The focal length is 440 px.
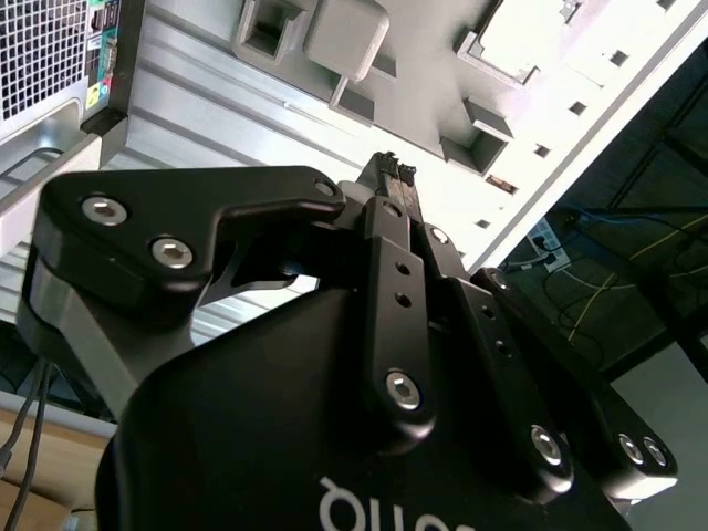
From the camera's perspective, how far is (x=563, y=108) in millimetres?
332

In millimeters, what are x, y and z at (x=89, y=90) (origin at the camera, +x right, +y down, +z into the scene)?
(-177, -117, 292)

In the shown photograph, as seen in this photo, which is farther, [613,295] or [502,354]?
[613,295]

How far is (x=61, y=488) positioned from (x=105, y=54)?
3.780 feet

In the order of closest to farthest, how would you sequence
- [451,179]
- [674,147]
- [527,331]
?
[527,331]
[451,179]
[674,147]

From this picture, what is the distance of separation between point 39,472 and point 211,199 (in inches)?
49.40

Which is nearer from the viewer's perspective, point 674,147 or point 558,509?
point 558,509

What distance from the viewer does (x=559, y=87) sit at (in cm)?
32.3

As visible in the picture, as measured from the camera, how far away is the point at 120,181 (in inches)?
3.24

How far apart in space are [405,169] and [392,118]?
0.618ft

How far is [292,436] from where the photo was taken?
63mm

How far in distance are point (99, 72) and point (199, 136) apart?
3.31 inches

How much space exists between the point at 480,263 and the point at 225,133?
26.3 cm

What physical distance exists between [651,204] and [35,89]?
57.72 inches

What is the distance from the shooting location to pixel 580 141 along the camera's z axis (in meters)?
0.347

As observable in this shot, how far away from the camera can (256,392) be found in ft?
0.216

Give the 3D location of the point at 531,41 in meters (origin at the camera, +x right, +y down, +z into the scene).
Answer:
(0.118, -0.146, 0.284)

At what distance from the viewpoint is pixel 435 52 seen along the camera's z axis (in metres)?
0.306

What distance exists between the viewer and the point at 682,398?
1.479m

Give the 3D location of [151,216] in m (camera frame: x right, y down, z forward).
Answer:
(-0.036, -0.009, 0.079)

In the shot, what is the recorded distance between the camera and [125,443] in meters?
0.054

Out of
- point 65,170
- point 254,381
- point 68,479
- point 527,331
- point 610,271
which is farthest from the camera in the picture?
point 610,271

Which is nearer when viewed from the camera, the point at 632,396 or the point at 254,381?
the point at 254,381
